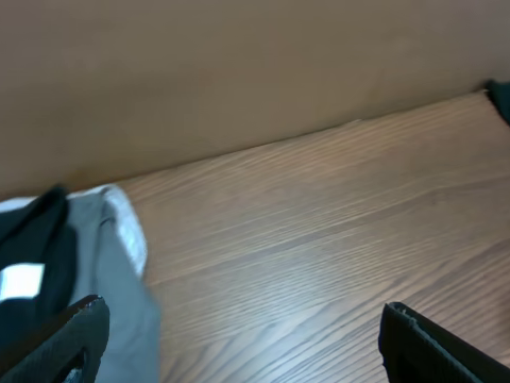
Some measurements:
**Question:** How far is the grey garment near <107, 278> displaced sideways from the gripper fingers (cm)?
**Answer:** left by 14.0 centimetres

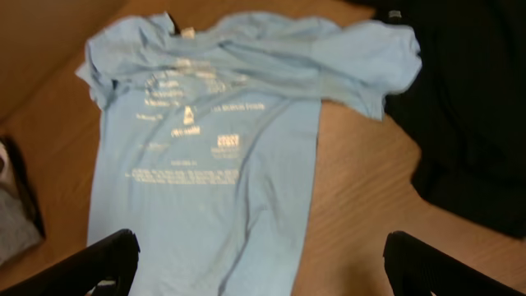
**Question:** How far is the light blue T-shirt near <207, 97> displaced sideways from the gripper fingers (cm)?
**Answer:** left by 10.1 centimetres

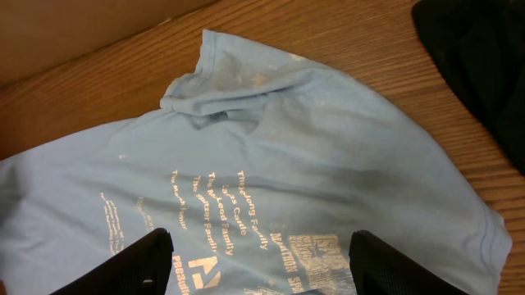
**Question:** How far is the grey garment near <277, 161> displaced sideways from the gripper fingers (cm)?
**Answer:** right by 1.9 centimetres

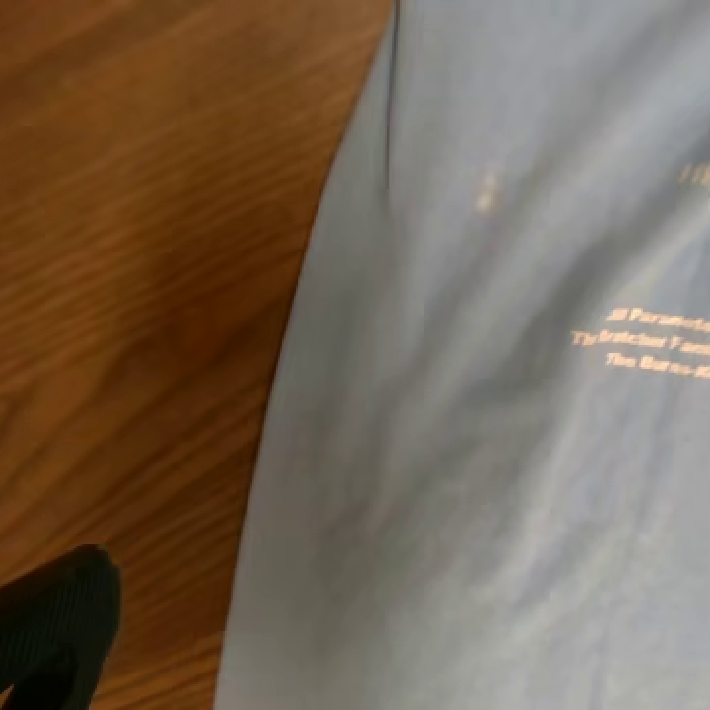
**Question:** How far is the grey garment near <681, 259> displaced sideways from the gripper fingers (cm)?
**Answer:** right by 9.0 centimetres

